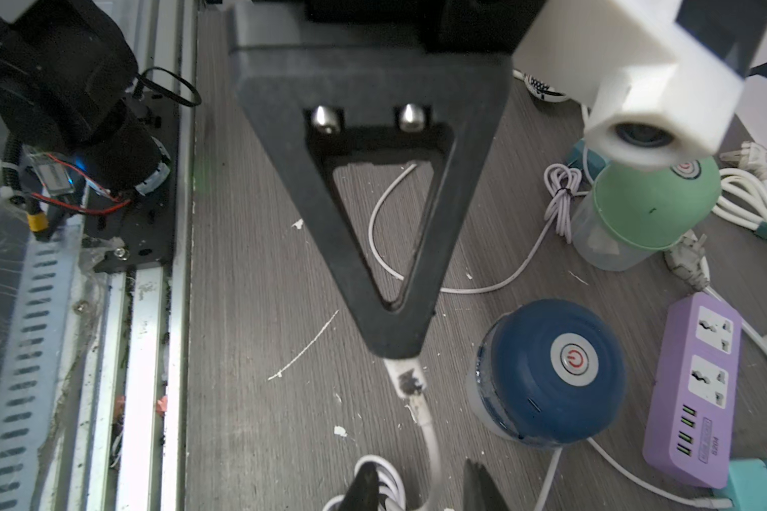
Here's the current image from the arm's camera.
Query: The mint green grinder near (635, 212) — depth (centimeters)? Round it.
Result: 28 cm
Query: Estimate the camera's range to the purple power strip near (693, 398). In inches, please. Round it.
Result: 11 in
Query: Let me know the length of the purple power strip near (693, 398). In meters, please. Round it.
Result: 0.16 m
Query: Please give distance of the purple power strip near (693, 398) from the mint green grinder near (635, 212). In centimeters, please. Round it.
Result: 15 cm
